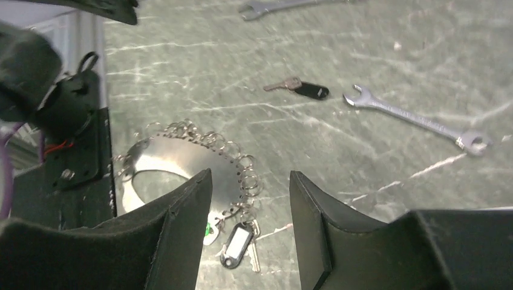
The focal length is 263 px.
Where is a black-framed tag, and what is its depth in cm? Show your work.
Pixel: (238, 242)
Edges: (226, 267), (248, 223)
Size in pixels = √((248 - 226)² + (267 - 223)²) = 49 px
Actual size ≈ 5.0 cm
Distance = focal length · actual size / size in pixels = 263 · 5.0 / 49 = 26.8 cm
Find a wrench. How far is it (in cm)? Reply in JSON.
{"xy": [418, 121], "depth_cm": 32.0}
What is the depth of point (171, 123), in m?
0.363
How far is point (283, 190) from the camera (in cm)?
30.0
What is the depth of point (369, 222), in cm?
7.3
